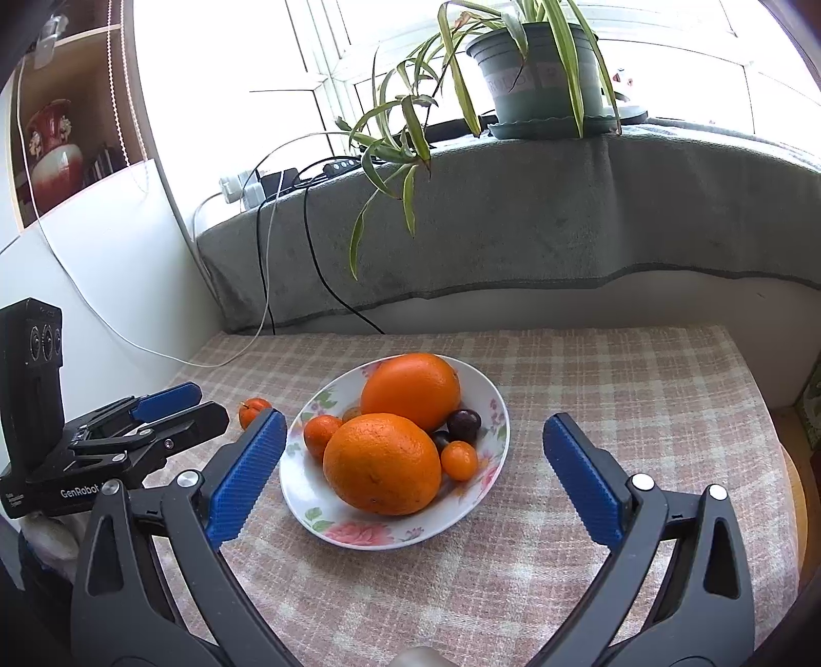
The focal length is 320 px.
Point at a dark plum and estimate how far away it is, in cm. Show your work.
Location: (463, 422)
Endpoints: (446, 421), (479, 428)
Span in the image = √((479 − 446)² + (428 − 421)²) = 34 px
Real span ≈ 2.3 cm
Depth = focal length × real span / span in the image = 320 × 2.3 / 34 = 21.6 cm
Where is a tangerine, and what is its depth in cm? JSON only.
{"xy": [380, 464], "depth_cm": 15.7}
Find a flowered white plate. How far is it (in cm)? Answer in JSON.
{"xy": [317, 508], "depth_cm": 18.8}
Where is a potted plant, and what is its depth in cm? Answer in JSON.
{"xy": [543, 65], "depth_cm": 19.5}
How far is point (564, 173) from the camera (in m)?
0.244
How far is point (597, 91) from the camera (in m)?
0.201
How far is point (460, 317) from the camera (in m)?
0.379
